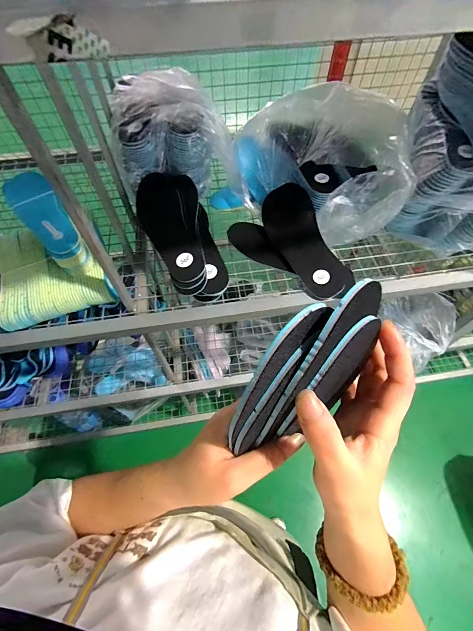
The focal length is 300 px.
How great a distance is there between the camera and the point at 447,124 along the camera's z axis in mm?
484

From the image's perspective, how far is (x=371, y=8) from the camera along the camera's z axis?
0.207 meters

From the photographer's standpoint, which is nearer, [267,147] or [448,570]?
[267,147]

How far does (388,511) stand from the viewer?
3.794ft

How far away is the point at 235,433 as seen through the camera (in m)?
0.210

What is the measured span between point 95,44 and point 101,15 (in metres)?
0.015

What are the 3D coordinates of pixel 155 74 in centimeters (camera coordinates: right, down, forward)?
(-14.6, -43.4, 55.2)

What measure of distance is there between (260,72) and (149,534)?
34.47 inches

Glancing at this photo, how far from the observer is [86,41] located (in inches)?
7.71

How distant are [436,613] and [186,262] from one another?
1.406m

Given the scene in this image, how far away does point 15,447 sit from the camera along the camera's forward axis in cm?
105.5

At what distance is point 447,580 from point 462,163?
1324 mm

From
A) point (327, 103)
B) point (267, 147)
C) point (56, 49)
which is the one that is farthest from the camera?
point (267, 147)

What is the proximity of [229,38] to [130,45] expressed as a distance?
2.60 inches

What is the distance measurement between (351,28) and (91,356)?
90.3cm

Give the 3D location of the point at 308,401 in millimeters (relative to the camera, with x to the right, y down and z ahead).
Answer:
(42, 50, 174)

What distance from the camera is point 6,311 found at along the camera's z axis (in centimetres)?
45.6

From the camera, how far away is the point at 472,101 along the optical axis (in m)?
0.446

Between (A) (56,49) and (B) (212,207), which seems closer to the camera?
(A) (56,49)

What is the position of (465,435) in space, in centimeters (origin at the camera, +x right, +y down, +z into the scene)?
(105.5, 55.3, 135.5)

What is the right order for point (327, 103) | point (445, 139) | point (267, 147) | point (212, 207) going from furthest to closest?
point (212, 207)
point (267, 147)
point (327, 103)
point (445, 139)

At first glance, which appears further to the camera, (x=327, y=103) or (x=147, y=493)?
(x=327, y=103)

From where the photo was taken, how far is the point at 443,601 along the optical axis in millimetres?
973
